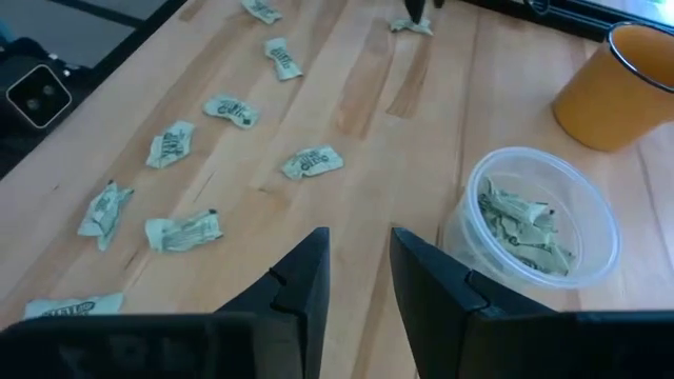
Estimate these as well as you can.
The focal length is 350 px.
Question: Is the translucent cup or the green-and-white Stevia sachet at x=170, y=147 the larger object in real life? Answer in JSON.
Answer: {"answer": "translucent cup"}

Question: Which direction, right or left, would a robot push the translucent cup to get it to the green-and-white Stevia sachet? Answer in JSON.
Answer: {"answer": "left"}

